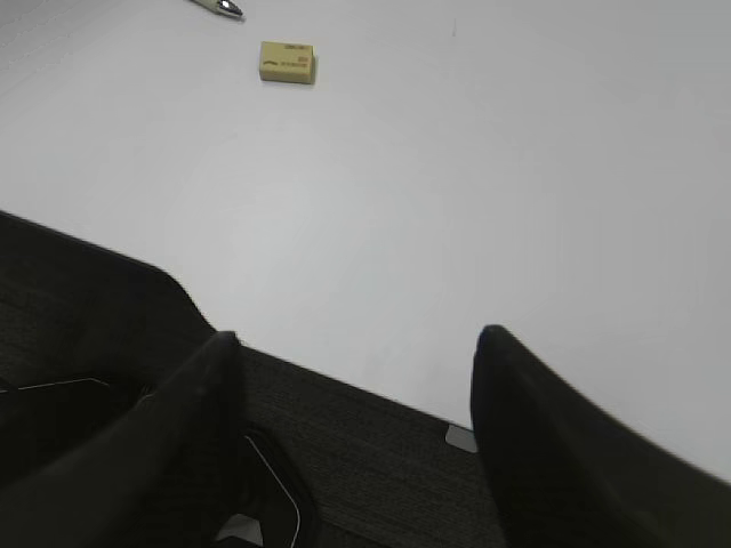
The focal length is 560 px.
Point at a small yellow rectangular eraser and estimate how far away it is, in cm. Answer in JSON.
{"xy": [282, 62], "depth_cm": 34.3}
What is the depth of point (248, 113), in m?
0.34
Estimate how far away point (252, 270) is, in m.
0.32
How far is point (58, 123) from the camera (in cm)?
33.9
